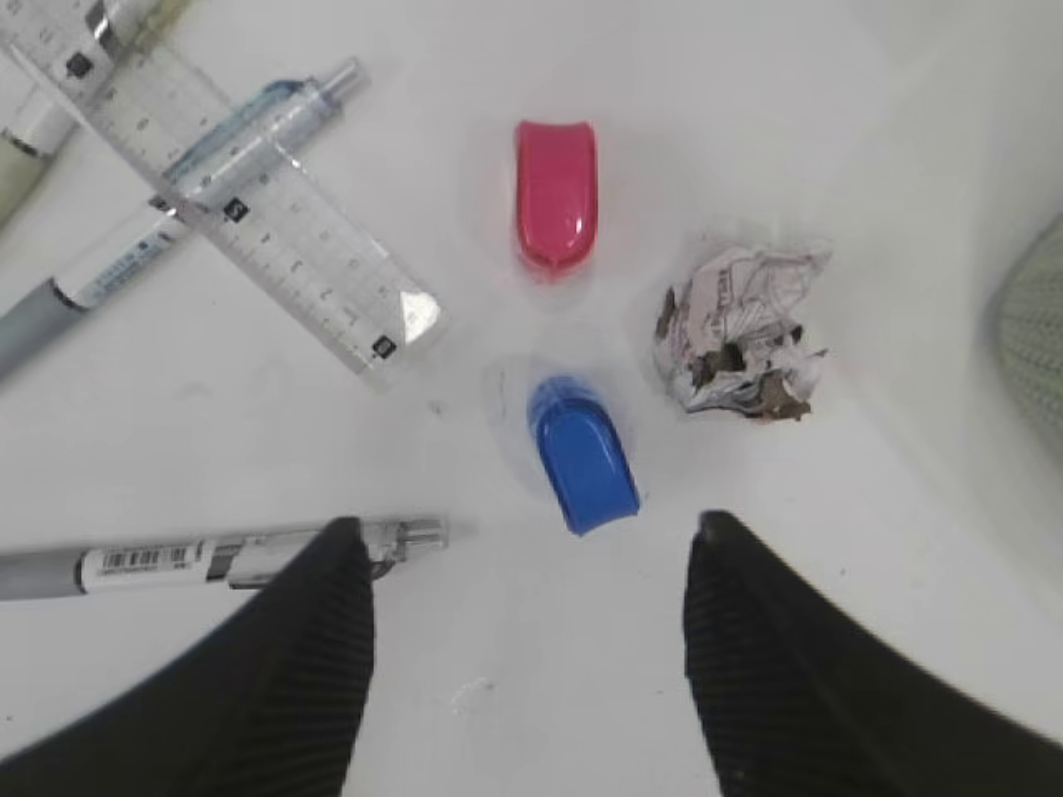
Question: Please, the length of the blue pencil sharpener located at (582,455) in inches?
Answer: about 1.5 in

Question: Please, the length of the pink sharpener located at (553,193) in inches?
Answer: about 1.4 in

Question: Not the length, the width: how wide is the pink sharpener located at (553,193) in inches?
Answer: about 0.7 in

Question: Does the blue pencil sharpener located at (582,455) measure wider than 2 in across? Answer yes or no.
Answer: no

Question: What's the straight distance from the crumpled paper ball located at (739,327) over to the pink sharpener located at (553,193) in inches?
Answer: about 2.1 in

